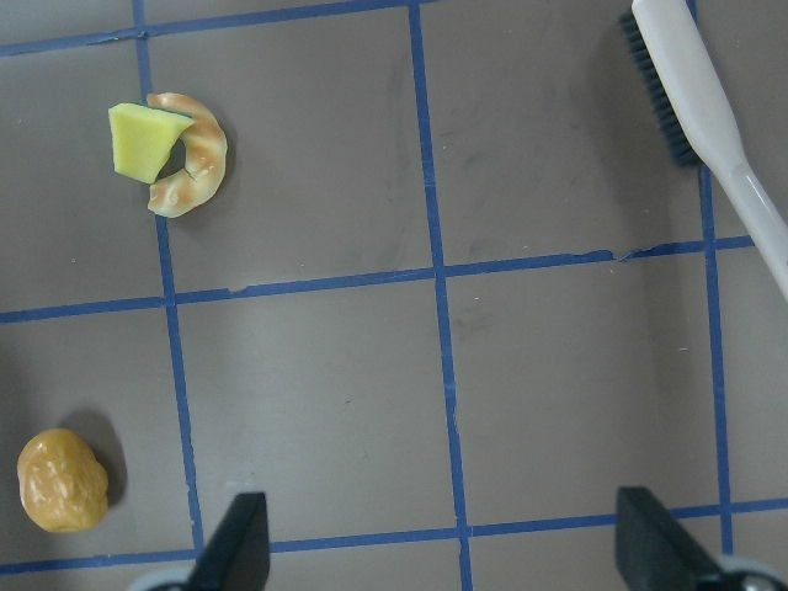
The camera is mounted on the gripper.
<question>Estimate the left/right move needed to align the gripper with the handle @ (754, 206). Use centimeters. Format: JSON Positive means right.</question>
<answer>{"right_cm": 26.3}</answer>
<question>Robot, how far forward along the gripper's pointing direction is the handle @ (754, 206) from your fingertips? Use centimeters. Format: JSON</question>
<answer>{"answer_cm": 28.8}</answer>
